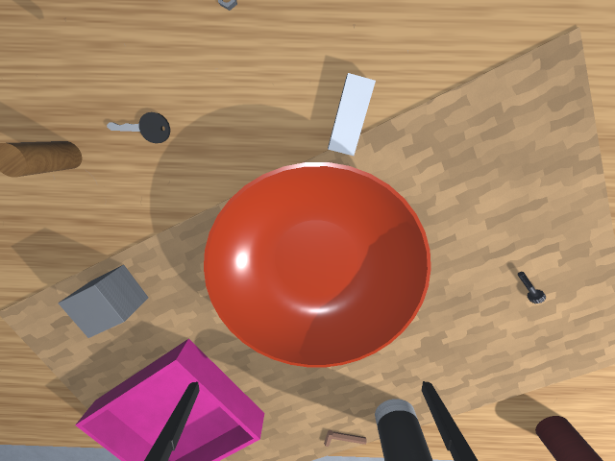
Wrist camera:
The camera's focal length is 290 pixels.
camera-to-bolt near <532, 292> distance:
0.284m.
the hex key near <343, 438> → the cylinder near <37, 157> length:
0.417m.
farther target (the bowl near <317, 264>, the hex key near <343, 438>):
The hex key.
camera range to the cylinder near <37, 157>:
0.220m.
camera-nearest of the tray near <159, 399> and the block near <351, 113>:
The block.
